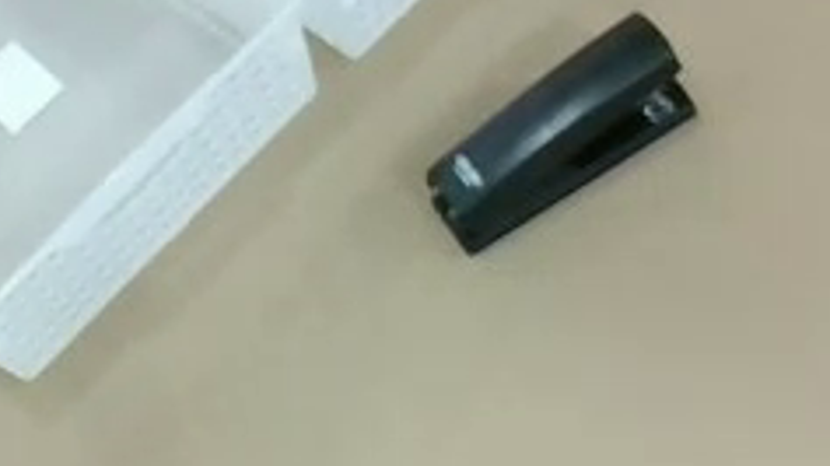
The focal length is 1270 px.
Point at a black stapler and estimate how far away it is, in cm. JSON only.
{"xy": [614, 99], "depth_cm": 49.3}
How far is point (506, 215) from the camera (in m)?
0.517
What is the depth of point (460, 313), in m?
0.520
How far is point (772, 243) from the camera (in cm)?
49.2
